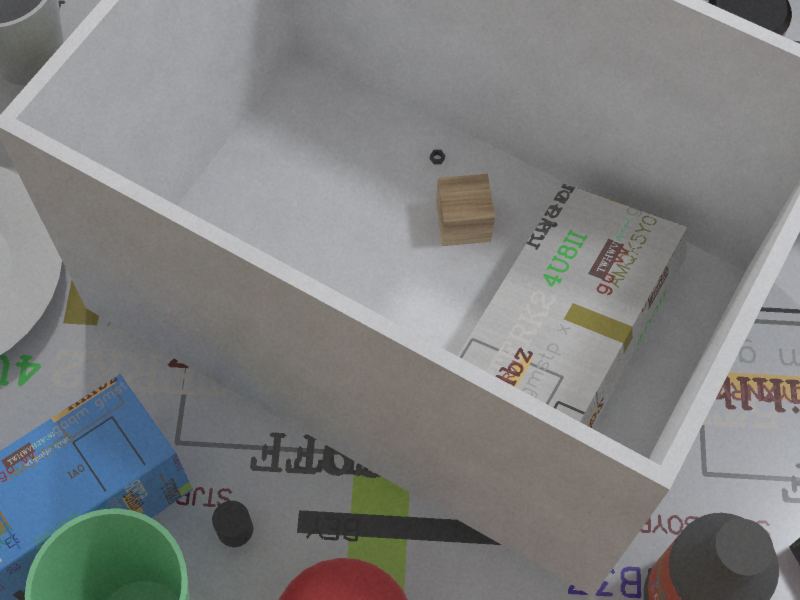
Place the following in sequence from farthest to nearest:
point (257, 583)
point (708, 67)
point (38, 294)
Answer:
1. point (38, 294)
2. point (257, 583)
3. point (708, 67)

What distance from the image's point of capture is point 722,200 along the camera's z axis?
78.7 cm

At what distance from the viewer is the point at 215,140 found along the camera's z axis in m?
0.860

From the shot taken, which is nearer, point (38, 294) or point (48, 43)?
point (38, 294)

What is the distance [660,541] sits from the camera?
758 mm

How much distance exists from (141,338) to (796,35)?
0.538m

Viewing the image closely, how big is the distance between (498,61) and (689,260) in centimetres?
19.2

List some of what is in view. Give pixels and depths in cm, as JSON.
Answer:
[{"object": "bottle", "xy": [716, 562], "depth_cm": 63.7}, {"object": "block", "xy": [465, 209], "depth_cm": 81.7}]

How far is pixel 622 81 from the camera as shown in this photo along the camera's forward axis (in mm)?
743

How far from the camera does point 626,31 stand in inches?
27.76

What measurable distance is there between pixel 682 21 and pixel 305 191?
0.985 ft

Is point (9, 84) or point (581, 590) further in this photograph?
point (9, 84)

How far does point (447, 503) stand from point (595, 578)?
0.099 metres

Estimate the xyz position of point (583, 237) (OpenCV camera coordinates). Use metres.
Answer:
(0.120, -0.041, 0.800)

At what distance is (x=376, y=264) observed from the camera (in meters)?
0.836

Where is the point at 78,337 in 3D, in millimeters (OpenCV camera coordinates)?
(-214, 25, 813)

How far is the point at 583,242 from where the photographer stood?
31.42 inches

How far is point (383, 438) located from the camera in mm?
707
